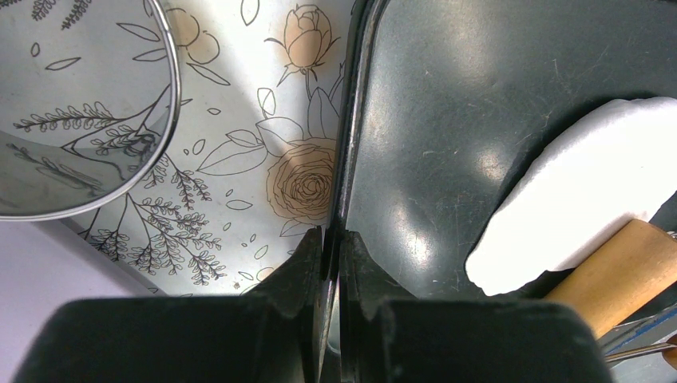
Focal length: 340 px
Determine how far the end effector tips are from the rolling pin at pixel (626, 273). [cm] No need to be exact. -> about 20 centimetres
